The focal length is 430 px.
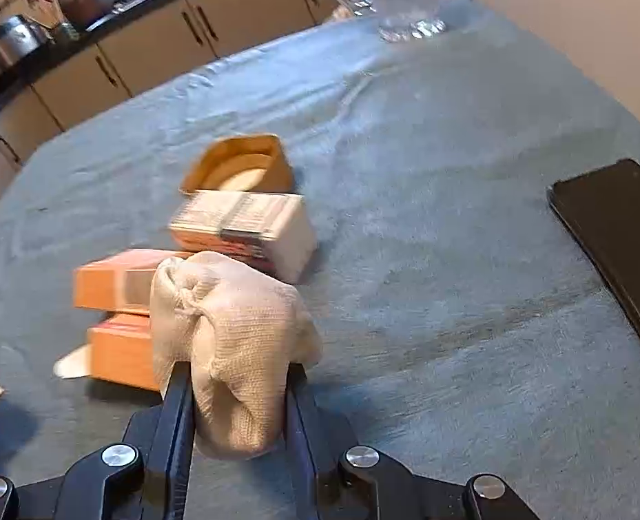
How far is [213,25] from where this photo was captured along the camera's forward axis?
4.120 feet

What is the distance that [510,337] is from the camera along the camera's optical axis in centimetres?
17.2

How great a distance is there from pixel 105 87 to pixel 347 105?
4.589ft

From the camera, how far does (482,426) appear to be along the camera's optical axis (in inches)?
5.89

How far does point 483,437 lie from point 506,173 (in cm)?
15.9

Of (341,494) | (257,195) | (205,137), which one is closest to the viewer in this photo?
(341,494)

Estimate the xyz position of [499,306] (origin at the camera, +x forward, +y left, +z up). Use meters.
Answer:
(0.184, -0.084, -0.021)

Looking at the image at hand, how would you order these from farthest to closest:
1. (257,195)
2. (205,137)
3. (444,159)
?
(205,137) → (444,159) → (257,195)

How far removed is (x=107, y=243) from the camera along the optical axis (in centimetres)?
30.8

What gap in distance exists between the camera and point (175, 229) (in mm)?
235

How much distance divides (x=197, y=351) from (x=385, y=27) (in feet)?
1.457

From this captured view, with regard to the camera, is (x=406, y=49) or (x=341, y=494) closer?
(x=341, y=494)

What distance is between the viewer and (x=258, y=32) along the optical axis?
1.290 meters

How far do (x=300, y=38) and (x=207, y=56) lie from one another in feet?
3.272

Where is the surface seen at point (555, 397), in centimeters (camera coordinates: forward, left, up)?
(14.7, -9.9, -5.4)

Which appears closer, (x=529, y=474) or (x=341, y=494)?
(x=341, y=494)

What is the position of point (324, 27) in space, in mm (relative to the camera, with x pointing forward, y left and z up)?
(514, -18, 313)

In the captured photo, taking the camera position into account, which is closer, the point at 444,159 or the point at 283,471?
the point at 283,471

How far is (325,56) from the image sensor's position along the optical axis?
1.436 feet

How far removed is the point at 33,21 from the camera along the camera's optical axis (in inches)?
50.45

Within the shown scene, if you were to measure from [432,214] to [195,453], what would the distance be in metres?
0.175

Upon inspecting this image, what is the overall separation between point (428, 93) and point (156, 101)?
14.22 inches

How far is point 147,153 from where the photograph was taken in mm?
399
